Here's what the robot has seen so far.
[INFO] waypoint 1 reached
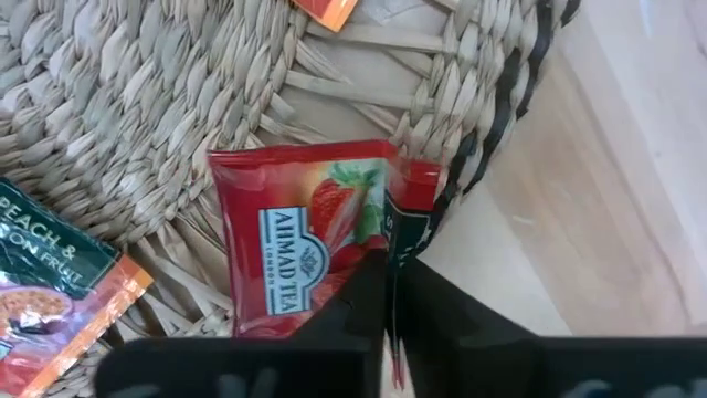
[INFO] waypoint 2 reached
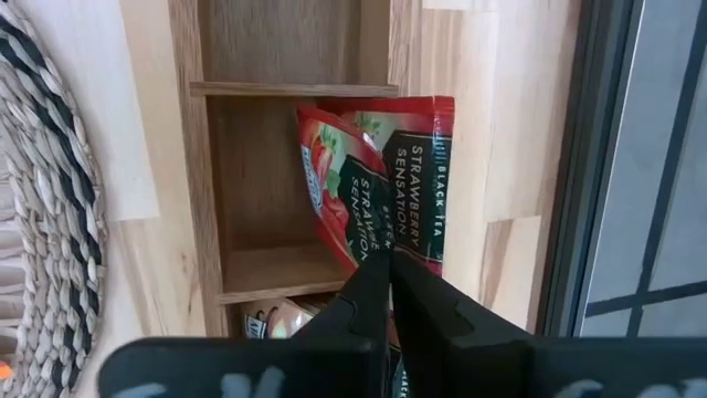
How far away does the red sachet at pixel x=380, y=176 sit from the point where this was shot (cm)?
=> Around 11.9 centimetres
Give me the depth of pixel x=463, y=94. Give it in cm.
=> Around 19.3 centimetres
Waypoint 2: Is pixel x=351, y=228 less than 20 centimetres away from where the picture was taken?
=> Yes
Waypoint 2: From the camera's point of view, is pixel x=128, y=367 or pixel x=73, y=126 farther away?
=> Pixel x=73, y=126
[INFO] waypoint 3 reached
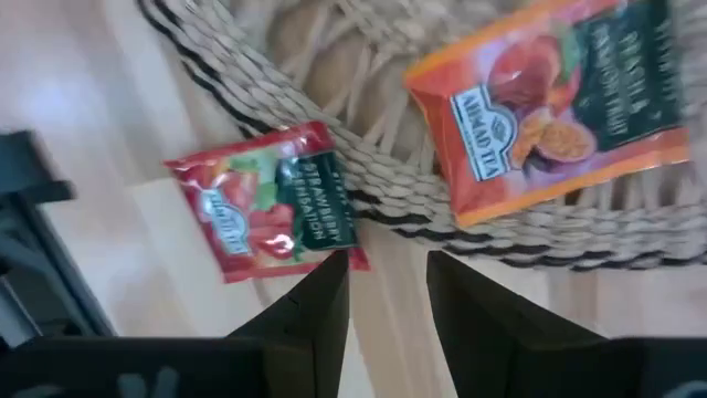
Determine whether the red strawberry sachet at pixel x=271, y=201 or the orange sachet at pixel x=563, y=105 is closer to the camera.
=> The orange sachet
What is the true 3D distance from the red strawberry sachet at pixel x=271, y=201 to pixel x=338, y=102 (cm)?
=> Around 5.0 centimetres
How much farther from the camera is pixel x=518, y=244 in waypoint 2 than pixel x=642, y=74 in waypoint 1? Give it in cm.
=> 14.2 centimetres
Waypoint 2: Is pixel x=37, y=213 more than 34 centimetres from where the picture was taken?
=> No
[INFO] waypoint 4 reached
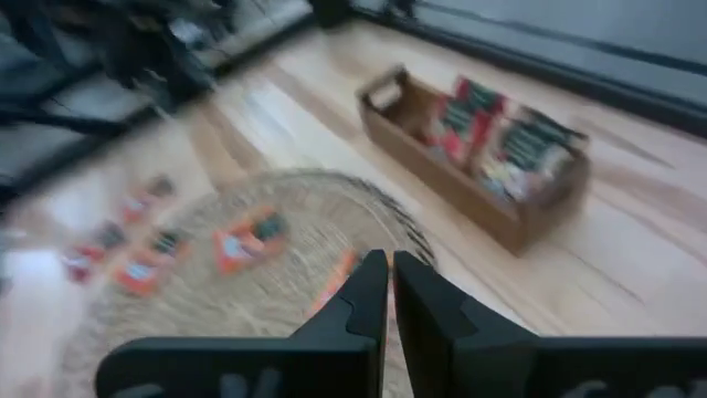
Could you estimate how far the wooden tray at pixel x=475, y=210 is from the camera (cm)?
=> Around 32.1 centimetres
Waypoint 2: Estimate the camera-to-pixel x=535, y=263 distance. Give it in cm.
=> Around 24.3 centimetres
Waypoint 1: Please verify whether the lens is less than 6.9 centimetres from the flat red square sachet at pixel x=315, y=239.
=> No
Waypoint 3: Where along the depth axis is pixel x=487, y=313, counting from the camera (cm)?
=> Around 6.7 centimetres
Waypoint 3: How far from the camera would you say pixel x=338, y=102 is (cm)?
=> Around 13.3 centimetres
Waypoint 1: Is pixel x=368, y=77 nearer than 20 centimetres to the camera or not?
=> Yes
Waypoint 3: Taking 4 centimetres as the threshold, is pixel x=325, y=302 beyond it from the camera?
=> Yes
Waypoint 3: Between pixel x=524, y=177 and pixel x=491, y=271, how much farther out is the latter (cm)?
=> Around 2.6 centimetres
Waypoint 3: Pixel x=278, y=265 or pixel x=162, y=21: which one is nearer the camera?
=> Pixel x=162, y=21
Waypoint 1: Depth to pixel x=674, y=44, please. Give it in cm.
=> Around 9.0 centimetres
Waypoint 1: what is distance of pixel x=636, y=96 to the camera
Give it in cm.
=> Around 9.4 centimetres
